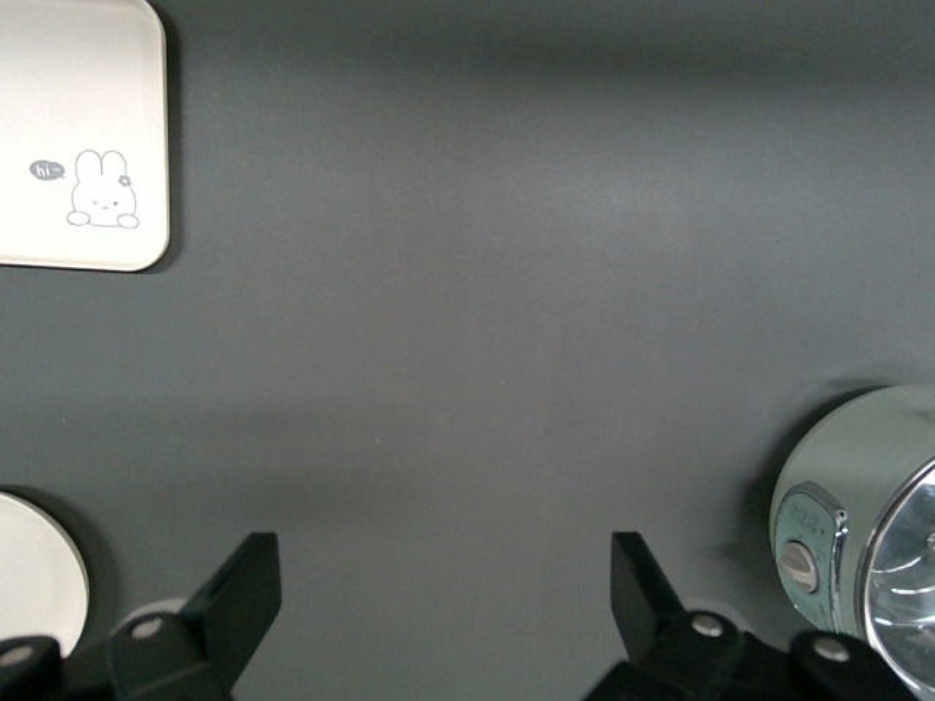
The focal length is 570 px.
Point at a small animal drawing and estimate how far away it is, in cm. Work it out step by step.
Position in the image: (102, 196)
Opposite edges: (102, 225), (107, 152)
Apparent span = √((107 − 102)² + (225 − 152)²) = 73 px
Physical span ≈ 6.1 cm
Depth = focal length × physical span / apparent span = 570 × 6.1 / 73 = 47.6 cm
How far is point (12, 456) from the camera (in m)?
0.509
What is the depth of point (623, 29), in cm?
47.4
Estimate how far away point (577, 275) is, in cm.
50.4
